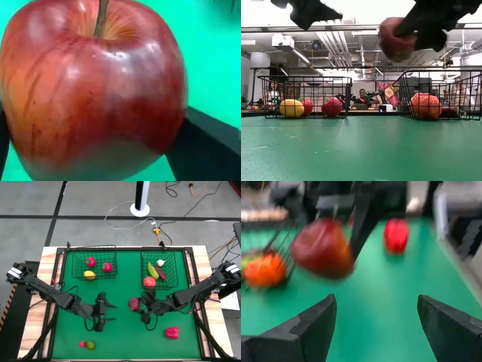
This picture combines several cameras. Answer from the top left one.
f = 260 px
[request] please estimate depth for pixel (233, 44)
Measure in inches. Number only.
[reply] 12.8
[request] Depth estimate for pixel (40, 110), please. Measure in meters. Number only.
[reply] 0.071
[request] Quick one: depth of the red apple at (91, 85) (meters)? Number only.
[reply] 0.070
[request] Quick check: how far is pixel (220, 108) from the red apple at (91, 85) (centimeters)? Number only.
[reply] 23.7
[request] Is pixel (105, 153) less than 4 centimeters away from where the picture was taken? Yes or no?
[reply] No.
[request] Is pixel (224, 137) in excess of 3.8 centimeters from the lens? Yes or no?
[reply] Yes.
